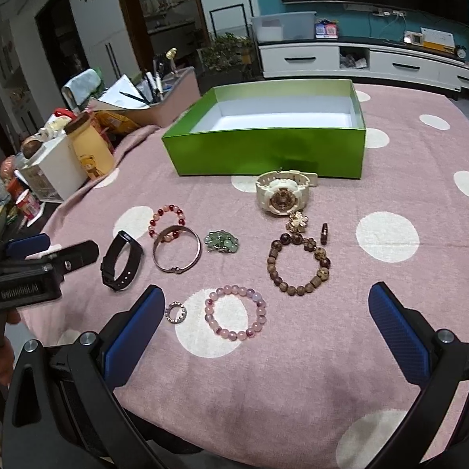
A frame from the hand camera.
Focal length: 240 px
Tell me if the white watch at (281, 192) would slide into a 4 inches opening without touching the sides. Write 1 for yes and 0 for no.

1

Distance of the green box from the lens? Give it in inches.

about 18.9 inches

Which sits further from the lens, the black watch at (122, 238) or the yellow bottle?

the yellow bottle

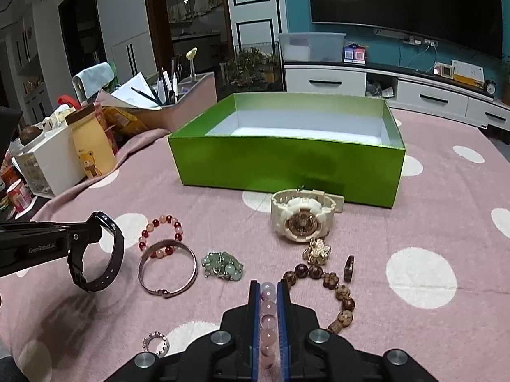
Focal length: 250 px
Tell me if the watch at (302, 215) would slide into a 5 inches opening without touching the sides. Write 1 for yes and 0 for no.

1

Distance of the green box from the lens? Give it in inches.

about 10.0 inches

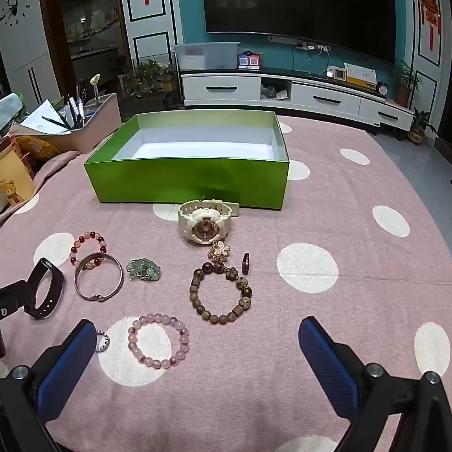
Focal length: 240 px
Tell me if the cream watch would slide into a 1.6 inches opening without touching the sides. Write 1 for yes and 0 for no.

0

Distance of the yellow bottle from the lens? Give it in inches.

about 13.9 inches

